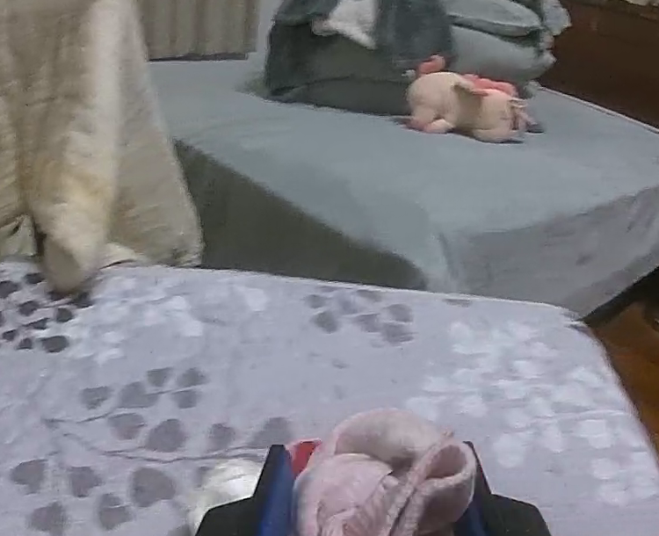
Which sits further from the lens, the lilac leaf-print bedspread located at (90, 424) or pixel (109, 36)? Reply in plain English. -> As for pixel (109, 36) and the lilac leaf-print bedspread located at (90, 424), the farther away is pixel (109, 36).
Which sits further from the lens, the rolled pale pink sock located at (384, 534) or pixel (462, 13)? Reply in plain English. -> As for pixel (462, 13) and the rolled pale pink sock located at (384, 534), the farther away is pixel (462, 13).
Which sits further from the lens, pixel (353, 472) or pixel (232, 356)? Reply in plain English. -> As for pixel (232, 356) and pixel (353, 472), the farther away is pixel (232, 356).
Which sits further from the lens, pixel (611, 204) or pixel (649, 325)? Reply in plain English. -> As for pixel (649, 325) and pixel (611, 204), the farther away is pixel (649, 325).
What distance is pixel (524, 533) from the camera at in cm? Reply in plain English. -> Relative to the camera, pixel (524, 533) sits at a depth of 8.0 cm.
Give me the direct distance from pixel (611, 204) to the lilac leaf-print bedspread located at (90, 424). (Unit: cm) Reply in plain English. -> The vector from pixel (611, 204) to the lilac leaf-print bedspread located at (90, 424) has a length of 113.8 cm.
